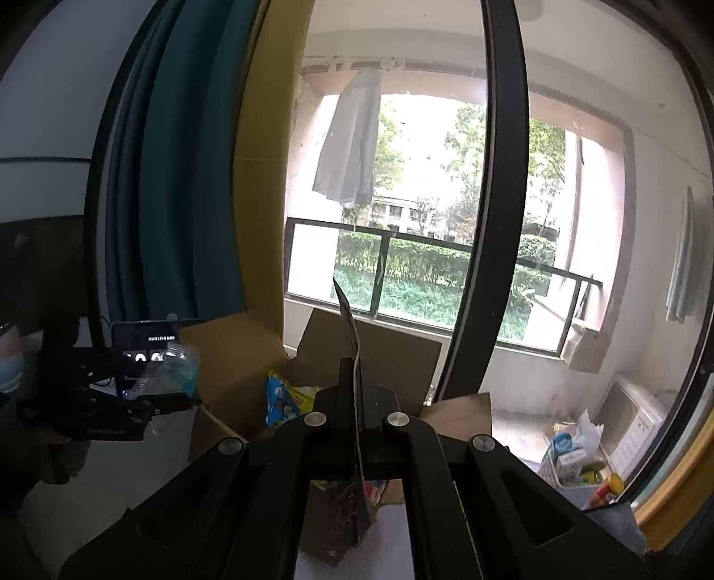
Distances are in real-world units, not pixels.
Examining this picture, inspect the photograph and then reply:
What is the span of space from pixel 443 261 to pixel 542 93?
1.607m

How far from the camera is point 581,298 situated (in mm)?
1525

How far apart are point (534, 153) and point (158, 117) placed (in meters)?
2.146

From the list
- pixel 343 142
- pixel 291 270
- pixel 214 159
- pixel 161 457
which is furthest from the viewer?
pixel 291 270

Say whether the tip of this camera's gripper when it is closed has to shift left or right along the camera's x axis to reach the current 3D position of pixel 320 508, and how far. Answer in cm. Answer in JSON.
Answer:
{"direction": "left", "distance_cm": 3.7}

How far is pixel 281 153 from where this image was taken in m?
0.396

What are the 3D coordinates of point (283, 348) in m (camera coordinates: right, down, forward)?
(-0.135, 0.109, 0.510)

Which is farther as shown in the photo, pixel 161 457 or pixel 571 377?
pixel 571 377

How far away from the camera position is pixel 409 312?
192.8 cm

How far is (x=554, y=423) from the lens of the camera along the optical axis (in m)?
1.535

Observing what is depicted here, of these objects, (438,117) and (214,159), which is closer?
(214,159)

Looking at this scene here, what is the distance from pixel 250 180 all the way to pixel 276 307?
23.3 centimetres

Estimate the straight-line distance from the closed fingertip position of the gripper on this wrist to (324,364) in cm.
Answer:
38.2

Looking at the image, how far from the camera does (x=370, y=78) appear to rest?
128.1cm

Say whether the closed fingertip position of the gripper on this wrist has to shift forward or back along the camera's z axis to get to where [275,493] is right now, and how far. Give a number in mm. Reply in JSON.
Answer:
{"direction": "back", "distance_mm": 81}

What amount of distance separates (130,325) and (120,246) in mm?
202

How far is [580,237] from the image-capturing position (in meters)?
1.487

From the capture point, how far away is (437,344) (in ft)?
1.475

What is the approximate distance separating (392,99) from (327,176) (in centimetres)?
71.2

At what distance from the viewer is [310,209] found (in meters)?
1.888

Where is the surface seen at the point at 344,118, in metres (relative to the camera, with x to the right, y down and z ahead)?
(-0.050, -0.980, 1.336)

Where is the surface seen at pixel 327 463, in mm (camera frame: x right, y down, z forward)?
(-7, 47, 65)

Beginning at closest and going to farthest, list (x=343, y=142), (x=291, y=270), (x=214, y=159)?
(x=214, y=159), (x=343, y=142), (x=291, y=270)

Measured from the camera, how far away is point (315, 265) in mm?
2028

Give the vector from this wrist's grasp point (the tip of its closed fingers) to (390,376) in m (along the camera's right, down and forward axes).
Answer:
(0.062, 0.108, 0.321)

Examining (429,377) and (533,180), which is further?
(533,180)

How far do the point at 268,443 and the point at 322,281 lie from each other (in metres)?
1.991
